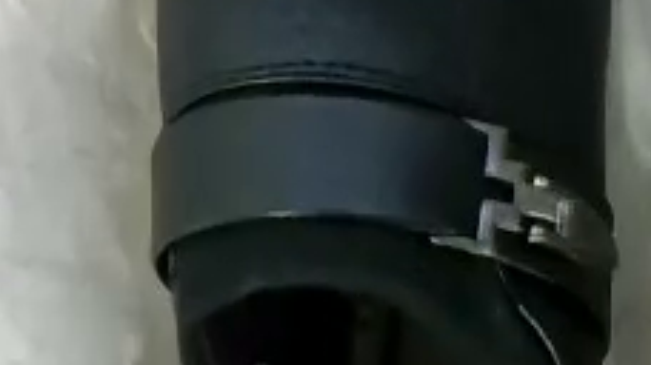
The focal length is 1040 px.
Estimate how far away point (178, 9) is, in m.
0.184
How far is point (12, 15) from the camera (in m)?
0.200
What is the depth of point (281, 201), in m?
0.163
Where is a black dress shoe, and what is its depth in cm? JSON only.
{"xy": [384, 209], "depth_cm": 16.3}
